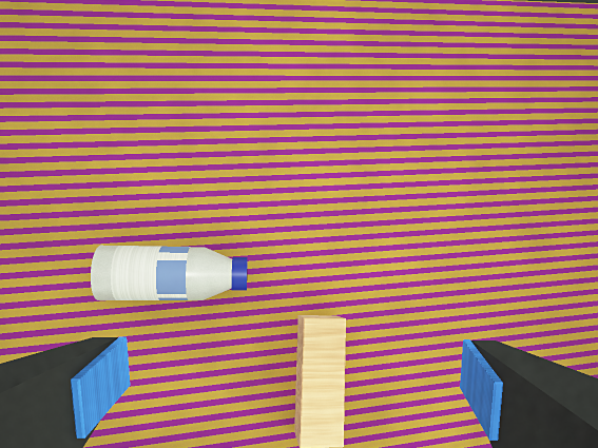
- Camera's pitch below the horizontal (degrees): 80
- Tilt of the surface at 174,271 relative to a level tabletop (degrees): 2
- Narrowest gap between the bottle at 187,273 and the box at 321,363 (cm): 5.4
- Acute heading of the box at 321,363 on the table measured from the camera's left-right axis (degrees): 88
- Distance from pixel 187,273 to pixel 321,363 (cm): 13.6
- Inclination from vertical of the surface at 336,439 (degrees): 89
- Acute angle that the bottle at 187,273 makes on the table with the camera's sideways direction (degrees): 1
